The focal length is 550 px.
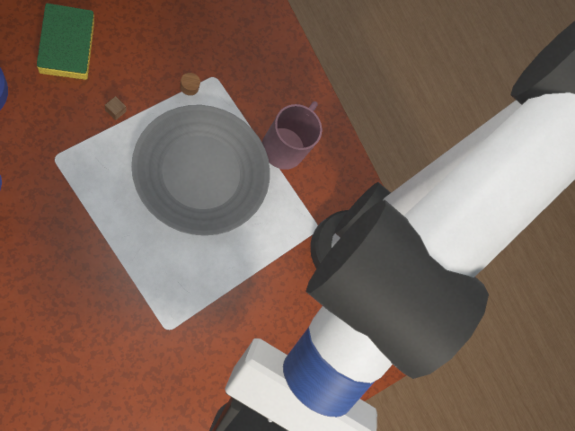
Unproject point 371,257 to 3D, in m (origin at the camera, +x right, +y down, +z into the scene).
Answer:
(0.059, 0.029, 0.388)

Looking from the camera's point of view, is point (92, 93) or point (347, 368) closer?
point (347, 368)

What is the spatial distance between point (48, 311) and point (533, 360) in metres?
1.57

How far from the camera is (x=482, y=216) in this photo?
412 millimetres

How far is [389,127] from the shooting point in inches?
73.94

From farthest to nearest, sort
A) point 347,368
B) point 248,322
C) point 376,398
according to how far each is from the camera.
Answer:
point 376,398 → point 248,322 → point 347,368

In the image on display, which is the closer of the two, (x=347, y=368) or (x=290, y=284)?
(x=347, y=368)

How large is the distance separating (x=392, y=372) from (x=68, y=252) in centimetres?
53.9

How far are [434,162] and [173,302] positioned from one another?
439mm

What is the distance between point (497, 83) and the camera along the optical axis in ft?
6.74

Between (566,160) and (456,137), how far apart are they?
1582 millimetres

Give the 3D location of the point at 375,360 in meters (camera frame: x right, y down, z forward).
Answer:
(0.068, 0.112, 0.425)

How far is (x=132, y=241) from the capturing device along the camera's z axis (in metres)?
0.84

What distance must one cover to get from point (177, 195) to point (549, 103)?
58.2 cm

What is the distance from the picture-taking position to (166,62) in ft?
3.05

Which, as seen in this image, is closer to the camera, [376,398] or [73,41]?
[73,41]

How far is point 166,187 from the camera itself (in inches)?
34.32

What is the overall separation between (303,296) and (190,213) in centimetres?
22.5

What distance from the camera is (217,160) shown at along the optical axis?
2.972 ft

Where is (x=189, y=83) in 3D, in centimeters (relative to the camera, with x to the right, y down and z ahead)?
(-16.2, -21.6, 90.8)

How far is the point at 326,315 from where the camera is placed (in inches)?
17.35

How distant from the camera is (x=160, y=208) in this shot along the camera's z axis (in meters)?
0.85

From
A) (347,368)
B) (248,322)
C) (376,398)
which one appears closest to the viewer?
(347,368)
